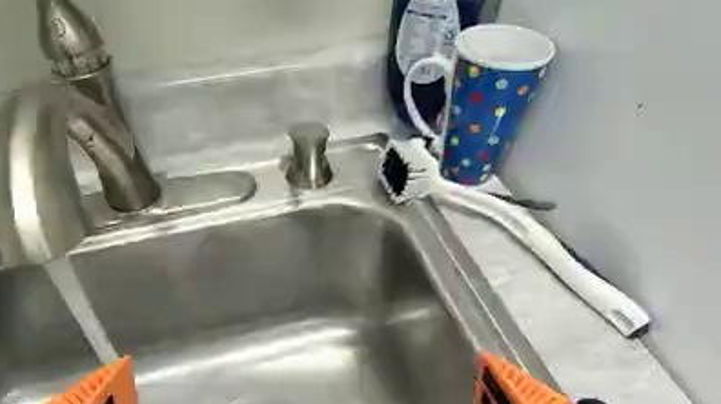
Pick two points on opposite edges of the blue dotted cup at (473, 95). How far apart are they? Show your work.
True size ~ 12.3 cm
Opposite edges: (413, 64), (520, 119)
Size in pixels = sqrt((520 - 413)**2 + (119 - 64)**2) = 120 px
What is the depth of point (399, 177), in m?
0.45
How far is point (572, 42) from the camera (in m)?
0.38
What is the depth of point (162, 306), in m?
0.52
